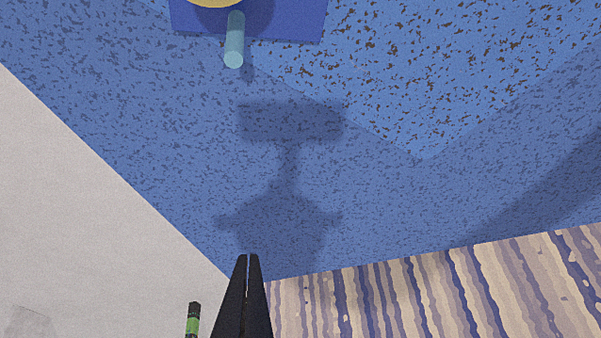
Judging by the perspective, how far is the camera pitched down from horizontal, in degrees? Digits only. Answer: 42
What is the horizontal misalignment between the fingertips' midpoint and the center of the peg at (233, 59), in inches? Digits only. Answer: 0.4
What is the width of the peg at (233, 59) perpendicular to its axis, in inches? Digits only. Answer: 0.4
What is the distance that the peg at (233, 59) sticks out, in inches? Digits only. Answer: 1.6
